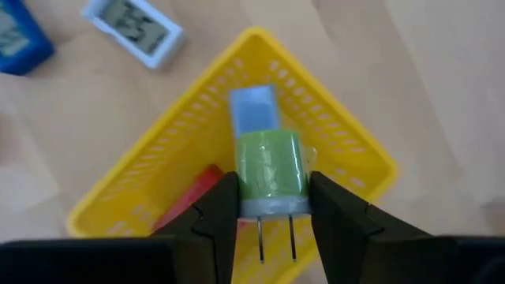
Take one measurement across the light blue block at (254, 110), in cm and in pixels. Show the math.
True size ≈ 2.6 cm
Edge pixels: (231, 114), (277, 108)
Apparent size = √((277 − 231)² + (114 − 108)²) = 46 px
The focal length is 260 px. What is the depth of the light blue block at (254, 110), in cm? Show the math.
Depth = focal length × true size ÷ apparent size = 260 × 2.6 ÷ 46 = 14.7 cm
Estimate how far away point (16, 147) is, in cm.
19.4
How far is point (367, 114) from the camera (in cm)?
19.1
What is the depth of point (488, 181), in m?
0.193
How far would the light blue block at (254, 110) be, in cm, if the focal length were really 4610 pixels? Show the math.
Depth = focal length × true size ÷ apparent size = 4610 × 2.6 ÷ 46 = 260.6 cm
